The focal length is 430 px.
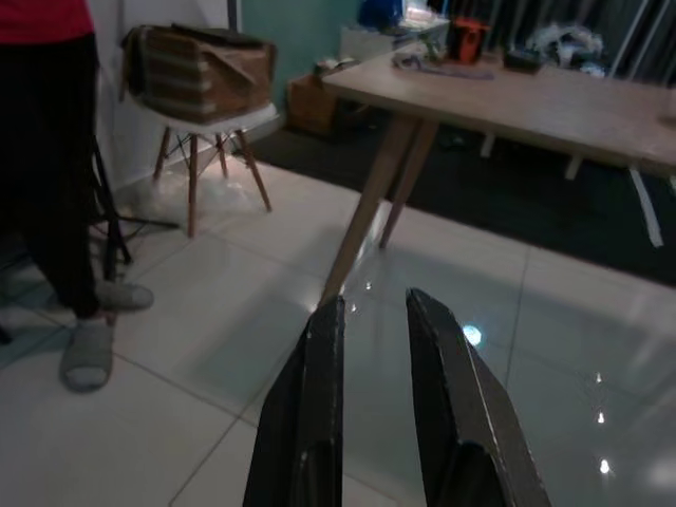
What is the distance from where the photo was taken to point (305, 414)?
0.070 meters

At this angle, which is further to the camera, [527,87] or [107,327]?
[107,327]

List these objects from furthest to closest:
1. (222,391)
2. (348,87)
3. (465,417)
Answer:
(222,391) → (348,87) → (465,417)

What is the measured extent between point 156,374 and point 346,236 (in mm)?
562

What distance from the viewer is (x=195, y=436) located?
2.925ft

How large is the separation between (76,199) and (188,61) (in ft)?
1.568

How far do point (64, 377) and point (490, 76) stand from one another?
1152mm

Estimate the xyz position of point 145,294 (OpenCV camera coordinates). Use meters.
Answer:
(-0.540, 0.114, 1.176)

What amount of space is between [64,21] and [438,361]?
1.040 metres

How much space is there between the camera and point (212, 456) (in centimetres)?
86.6

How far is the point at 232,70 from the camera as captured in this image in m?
1.203

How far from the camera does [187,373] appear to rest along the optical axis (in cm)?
101.5

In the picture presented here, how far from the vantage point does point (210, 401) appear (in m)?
0.960

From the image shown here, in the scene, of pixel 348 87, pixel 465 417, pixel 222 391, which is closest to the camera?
pixel 465 417

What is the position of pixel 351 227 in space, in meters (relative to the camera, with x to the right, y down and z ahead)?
(0.022, -0.053, 0.899)

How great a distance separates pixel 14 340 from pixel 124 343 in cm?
26.5

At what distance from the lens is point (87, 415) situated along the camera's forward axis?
2.973 feet

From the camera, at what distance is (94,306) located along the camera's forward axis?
3.505 ft

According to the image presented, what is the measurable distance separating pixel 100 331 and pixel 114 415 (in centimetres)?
23.6

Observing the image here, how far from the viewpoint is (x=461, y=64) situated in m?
0.917

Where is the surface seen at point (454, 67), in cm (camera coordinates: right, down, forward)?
(24.1, -39.2, 89.5)

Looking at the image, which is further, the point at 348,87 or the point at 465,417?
the point at 348,87

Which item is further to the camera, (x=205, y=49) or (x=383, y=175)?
(x=205, y=49)
